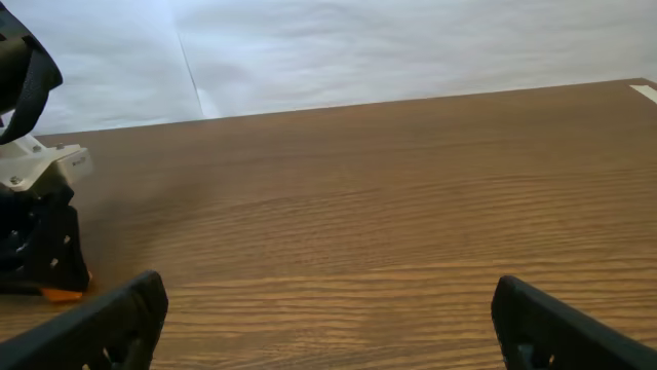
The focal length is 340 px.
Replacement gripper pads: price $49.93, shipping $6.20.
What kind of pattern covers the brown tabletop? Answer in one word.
Woodgrain

How far does the hand need to go straight ahead to be even with the point located at (62, 294)?
14.2 centimeters

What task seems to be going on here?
It isn't clear, but another mechanical device at the left may be handling something orange on the table.

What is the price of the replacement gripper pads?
$49.93

How much should the claw move across and up or down to aim at the point located at (62, 294)?
24.2 centimeters to the left / 15.3 centimeters down

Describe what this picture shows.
A mostly bare brown table in front of a white backdrop, with two dark gripper fingers at the bottom corners and part of a black and white mechanical device with a bit of orange beneath it at the left.

